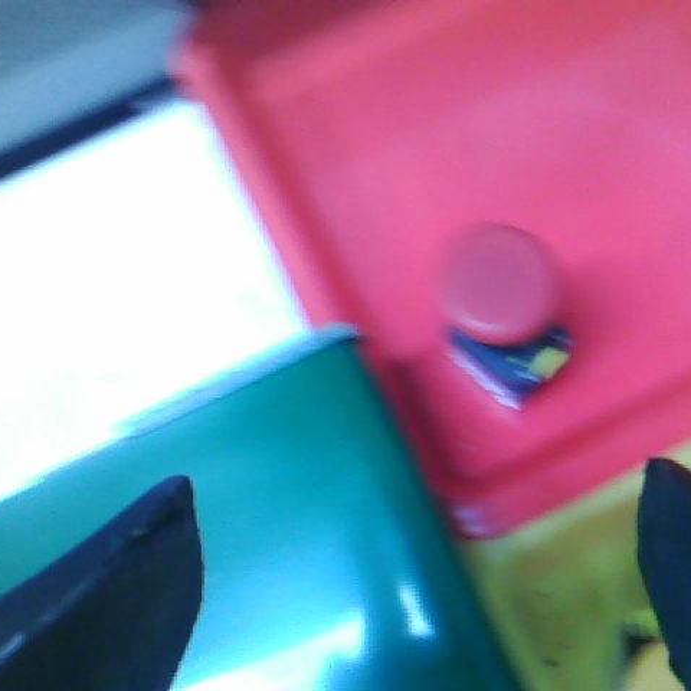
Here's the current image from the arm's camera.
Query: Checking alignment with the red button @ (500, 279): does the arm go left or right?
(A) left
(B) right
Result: (B) right
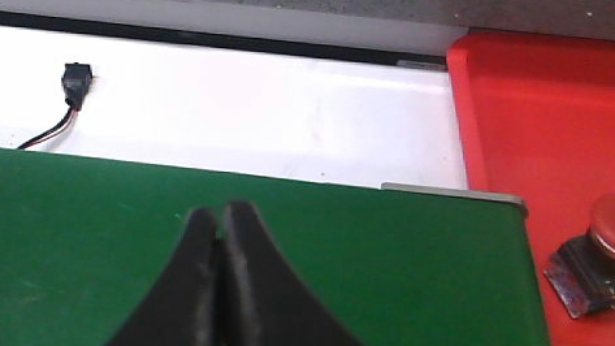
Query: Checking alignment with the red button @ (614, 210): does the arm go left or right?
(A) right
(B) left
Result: (A) right
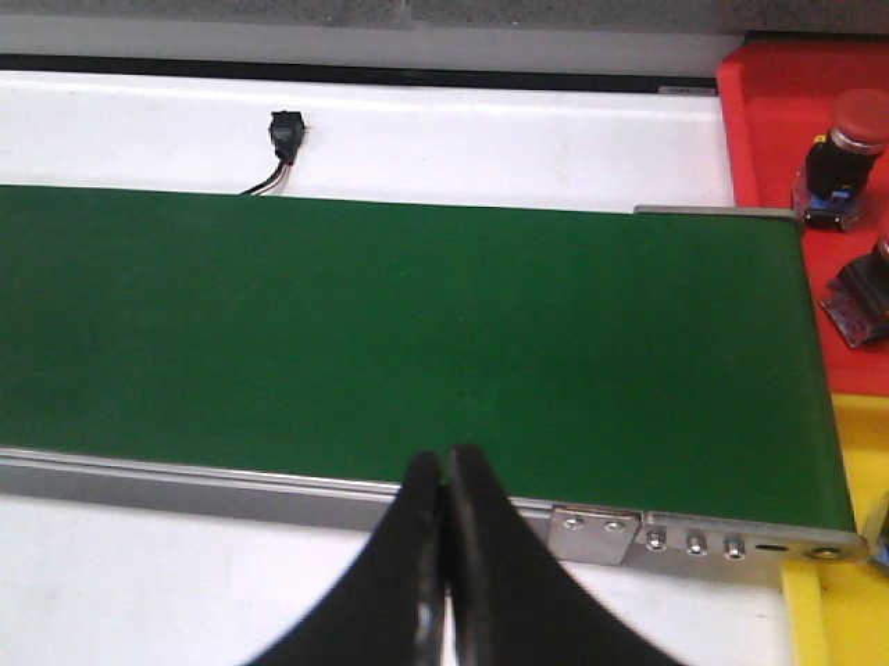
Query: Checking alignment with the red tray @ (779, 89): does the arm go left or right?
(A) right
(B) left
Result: (A) right
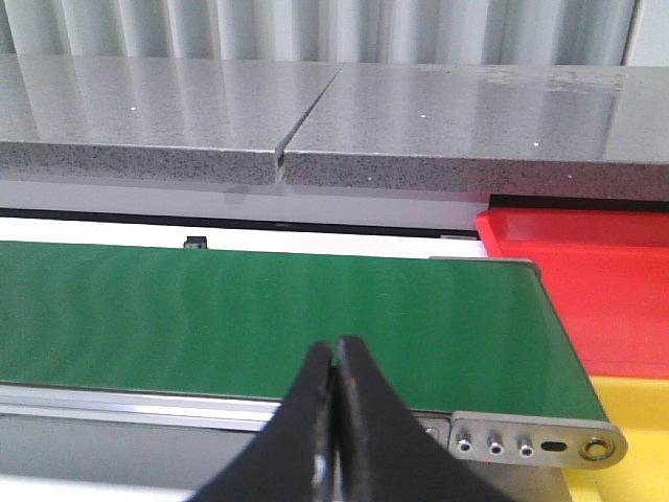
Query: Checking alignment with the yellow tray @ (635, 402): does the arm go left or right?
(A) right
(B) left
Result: (A) right
